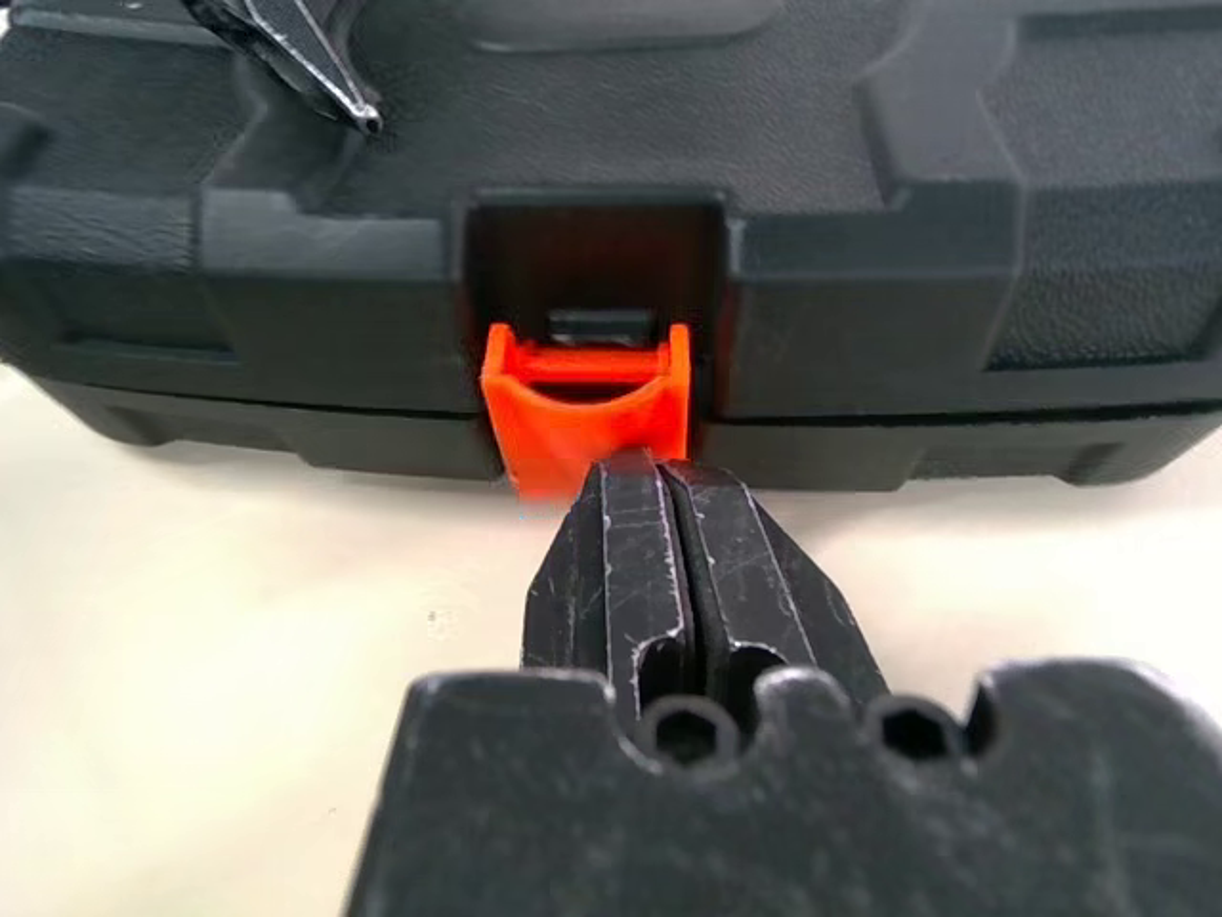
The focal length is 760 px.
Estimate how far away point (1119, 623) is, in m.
0.120
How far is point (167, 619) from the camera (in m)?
0.133
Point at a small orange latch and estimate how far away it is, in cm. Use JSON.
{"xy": [548, 438], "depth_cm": 10.0}
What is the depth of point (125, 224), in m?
0.103
